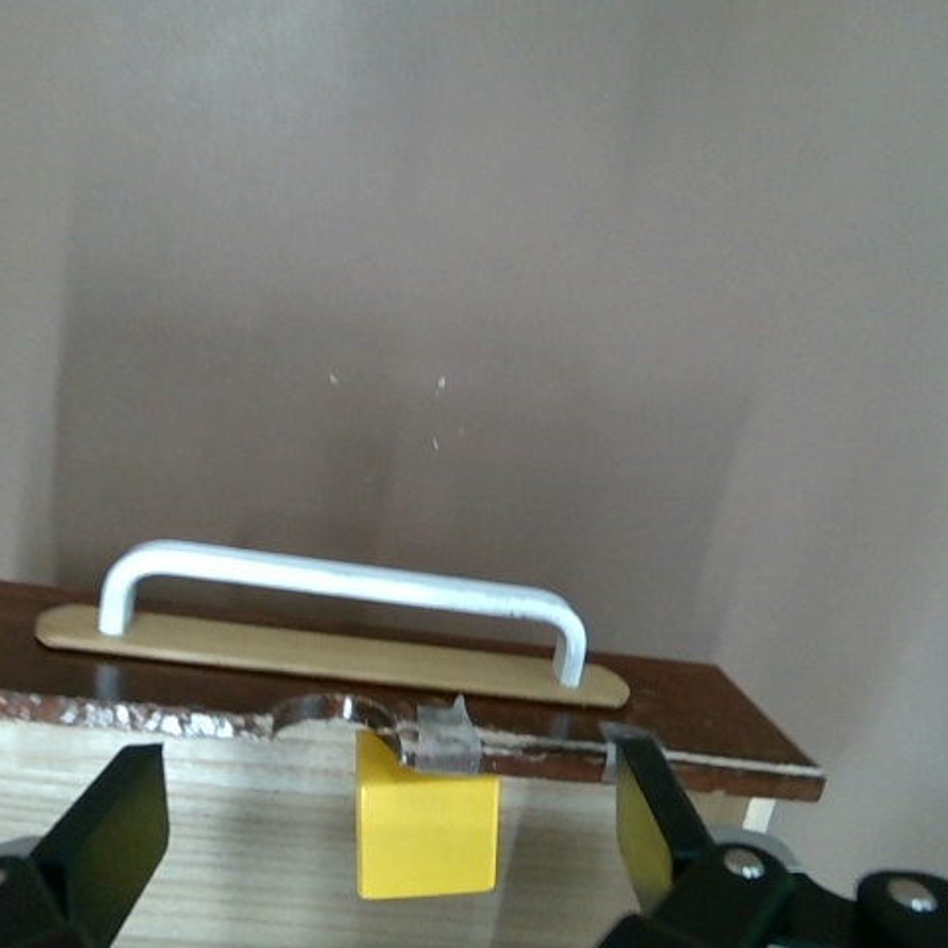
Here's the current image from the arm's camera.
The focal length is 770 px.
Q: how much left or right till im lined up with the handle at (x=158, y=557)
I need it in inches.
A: 3.1 in left
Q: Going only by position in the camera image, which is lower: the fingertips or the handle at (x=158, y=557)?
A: the fingertips
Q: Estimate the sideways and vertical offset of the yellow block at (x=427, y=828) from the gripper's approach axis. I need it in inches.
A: 0.2 in right, 2.7 in down
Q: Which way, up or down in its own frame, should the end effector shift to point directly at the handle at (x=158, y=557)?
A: up
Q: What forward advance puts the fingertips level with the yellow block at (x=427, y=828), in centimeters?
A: 8.4 cm
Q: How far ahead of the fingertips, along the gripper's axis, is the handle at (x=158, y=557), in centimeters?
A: 8.4 cm
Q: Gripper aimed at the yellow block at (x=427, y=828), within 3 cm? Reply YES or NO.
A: NO
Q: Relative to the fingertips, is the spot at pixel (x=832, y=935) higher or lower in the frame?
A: lower
